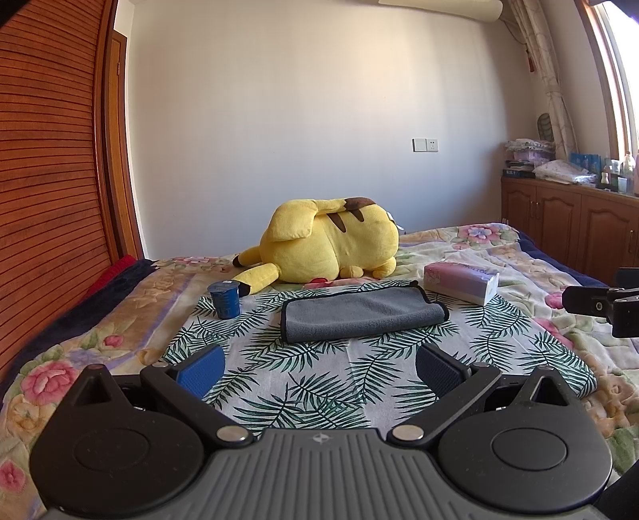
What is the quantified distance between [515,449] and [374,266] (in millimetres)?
775

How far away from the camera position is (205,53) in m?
1.384

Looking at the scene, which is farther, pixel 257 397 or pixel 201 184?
pixel 201 184

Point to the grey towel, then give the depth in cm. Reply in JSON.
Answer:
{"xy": [362, 319], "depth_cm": 52.4}

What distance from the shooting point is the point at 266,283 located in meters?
0.735

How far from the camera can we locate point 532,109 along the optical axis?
1528 millimetres

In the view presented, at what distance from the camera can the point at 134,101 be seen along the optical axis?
4.717ft

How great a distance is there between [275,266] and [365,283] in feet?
0.770

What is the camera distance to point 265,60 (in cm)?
144.3

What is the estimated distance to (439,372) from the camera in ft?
0.349

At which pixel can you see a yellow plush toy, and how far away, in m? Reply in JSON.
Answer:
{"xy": [332, 244], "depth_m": 0.788}

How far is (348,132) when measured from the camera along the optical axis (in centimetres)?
163.1

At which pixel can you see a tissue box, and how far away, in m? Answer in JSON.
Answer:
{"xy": [461, 282], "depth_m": 0.566}

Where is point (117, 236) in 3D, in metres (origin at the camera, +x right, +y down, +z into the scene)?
(-0.681, -0.134, 0.809)

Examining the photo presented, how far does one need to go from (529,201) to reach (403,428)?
6.359ft

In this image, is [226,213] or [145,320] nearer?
[145,320]

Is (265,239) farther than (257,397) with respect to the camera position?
Yes

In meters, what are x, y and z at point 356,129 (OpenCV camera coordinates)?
(0.203, -0.888, 1.624)

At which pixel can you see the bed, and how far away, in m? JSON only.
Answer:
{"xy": [531, 256], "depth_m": 0.847}

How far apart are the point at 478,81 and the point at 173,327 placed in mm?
2202

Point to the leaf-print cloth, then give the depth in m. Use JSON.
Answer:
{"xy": [312, 384], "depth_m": 0.381}

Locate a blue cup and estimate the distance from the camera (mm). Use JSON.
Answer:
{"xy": [226, 299], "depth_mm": 571}

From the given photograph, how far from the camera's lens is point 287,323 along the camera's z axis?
48.7 cm
